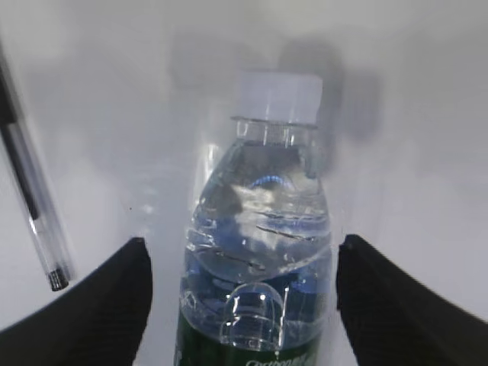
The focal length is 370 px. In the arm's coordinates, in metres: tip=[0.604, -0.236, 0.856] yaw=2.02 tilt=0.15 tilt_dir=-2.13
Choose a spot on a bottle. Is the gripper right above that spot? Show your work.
Bottle: pixel (256, 278)
Spot straight below the gripper: (242, 239)
Offset right in the image ≈ 0.005 m
Offset up in the image ≈ -0.013 m
Image right, in the arm's axes = (cos(yaw), sin(yaw)) = (cos(2.02), sin(2.02)) = (-0.434, 0.901)
Image up, in the arm's axes = (-sin(yaw), cos(yaw)) = (-0.901, -0.434)
Move = offset right · image right + offset up · image up = 0.005 · (-0.434, 0.901) + (-0.013) · (-0.901, -0.434) = (0.010, 0.010) m
New position = tip + move = (0.604, -0.236) + (0.010, 0.010) = (0.614, -0.226) m
Length of the move = √(0.010² + 0.010²) = 0.014 m
Lined up (within 0.02 m)? 0.014 < 0.02, so yes
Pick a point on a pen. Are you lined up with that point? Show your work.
Pen: pixel (44, 226)
Spot straight below the gripper: (242, 239)
Offset right in the image ≈ -0.101 m
Offset up in the image ≈ -0.022 m, after correcting for the viewing angle (in raw pixels, the point is above the landing spot)
Image right, in the arm's axes = (cos(yaw), sin(yaw)) = (cos(2.02), sin(2.02)) = (-0.434, 0.901)
Image up, in the arm's axes = (-sin(yaw), cos(yaw)) = (-0.901, -0.434)
Move = offset right · image right + offset up · image up = -0.101 · (-0.434, 0.901) + (-0.022) · (-0.901, -0.434) = (0.064, -0.081) m
New position = tip + move = (0.604, -0.236) + (0.064, -0.081) = (0.668, -0.317) m
Length of the move = √(0.064² + (-0.081)²) = 0.103 m
Lined up (within 0.02 m)? 0.103 ≥ 0.02, so no
